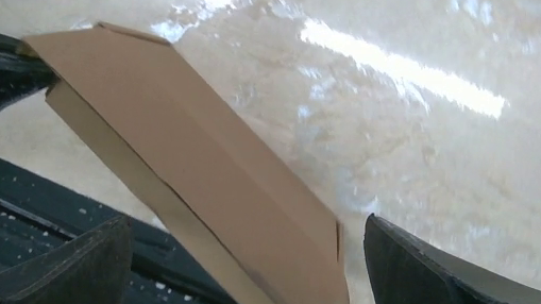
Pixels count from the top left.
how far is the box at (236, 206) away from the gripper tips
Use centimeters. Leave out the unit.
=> 4.6
